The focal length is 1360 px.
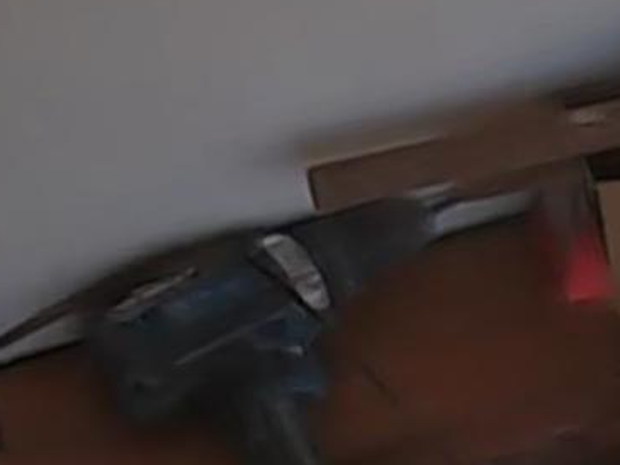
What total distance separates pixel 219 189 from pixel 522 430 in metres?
0.196

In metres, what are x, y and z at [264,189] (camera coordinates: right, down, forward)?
(-0.023, -0.022, 0.685)

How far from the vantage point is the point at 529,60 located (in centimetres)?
69.4

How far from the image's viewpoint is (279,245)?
0.688m

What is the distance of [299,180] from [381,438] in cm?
13.6

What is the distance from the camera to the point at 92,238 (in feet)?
2.253

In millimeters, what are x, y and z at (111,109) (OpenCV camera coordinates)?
(-96, -59, 657)

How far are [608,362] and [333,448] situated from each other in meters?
0.156

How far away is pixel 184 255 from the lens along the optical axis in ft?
2.245

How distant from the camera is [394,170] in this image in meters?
0.653

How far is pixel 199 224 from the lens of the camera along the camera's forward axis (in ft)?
2.270

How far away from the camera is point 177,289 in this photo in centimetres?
66.6

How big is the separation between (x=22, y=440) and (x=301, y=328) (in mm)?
153

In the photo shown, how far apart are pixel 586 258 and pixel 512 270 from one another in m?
0.042

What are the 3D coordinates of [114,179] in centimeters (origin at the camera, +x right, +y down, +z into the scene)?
(-9.7, -2.6, 67.3)

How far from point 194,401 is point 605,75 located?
269mm

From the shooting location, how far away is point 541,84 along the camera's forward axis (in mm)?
700

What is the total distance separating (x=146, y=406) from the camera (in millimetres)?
667
